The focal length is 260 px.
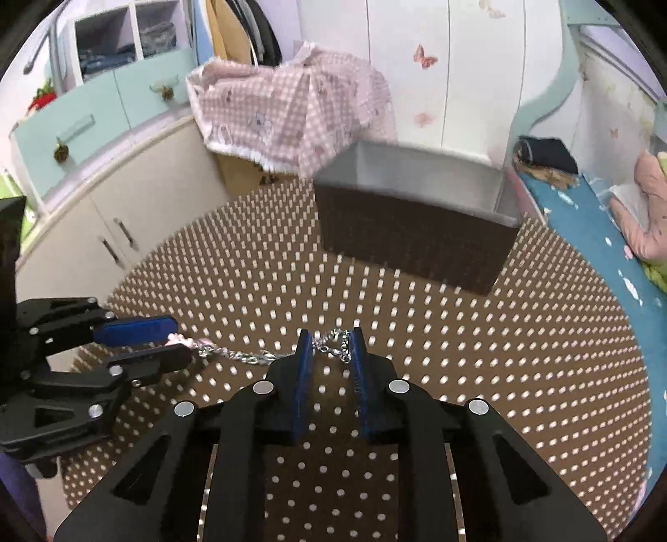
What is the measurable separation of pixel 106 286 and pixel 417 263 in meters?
0.760

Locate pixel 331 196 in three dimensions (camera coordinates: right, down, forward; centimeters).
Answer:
(0.2, -5.5, 17.1)

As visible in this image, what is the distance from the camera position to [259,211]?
276 mm

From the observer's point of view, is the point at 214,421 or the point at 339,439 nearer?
the point at 214,421

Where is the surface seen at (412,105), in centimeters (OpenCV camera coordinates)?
(44.0, -90.1, 107.5)

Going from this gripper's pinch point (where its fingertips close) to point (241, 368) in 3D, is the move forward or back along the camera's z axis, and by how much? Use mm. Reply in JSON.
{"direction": "forward", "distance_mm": 24}

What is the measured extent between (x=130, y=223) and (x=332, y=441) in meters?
0.770

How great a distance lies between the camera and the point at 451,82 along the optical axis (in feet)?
2.965

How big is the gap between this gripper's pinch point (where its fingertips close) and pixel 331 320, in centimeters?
4.4

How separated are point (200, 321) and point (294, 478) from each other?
132mm

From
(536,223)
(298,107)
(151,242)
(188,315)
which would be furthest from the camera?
(151,242)

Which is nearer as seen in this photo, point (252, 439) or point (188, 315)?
point (252, 439)

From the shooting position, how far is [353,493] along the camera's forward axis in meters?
0.098

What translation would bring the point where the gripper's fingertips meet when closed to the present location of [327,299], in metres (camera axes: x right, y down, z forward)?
(-0.002, -0.021, 0.055)

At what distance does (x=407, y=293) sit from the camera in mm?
180

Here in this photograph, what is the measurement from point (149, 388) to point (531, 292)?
12.17 inches

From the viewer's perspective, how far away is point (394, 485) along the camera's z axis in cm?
9.8

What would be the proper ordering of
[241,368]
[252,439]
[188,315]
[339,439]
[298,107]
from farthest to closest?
1. [298,107]
2. [188,315]
3. [241,368]
4. [339,439]
5. [252,439]

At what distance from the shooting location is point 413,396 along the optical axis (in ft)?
0.234

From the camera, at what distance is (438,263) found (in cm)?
17.0

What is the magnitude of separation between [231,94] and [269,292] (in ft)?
2.461

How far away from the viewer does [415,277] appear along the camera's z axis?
189 millimetres

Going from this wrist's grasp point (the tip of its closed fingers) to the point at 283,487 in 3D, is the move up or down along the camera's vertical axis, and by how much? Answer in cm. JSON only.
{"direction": "down", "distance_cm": 7.5}

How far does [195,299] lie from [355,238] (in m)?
0.140

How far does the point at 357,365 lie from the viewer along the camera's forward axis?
94 millimetres

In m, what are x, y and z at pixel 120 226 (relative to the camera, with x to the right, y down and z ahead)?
(-0.581, -0.144, 0.537)

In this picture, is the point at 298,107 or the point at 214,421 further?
the point at 298,107
